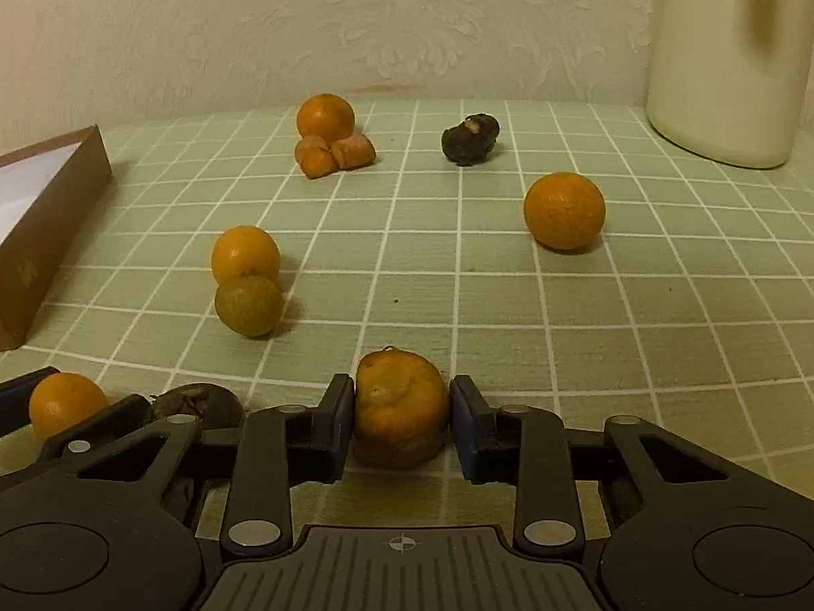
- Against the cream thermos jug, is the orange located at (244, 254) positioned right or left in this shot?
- left
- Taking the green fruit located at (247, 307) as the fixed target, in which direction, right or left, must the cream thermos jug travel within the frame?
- left
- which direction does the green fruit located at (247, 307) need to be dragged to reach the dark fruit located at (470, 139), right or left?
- right
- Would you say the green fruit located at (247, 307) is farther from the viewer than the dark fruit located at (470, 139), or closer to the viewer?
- closer
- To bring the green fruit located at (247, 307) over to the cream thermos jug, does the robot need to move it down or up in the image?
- up
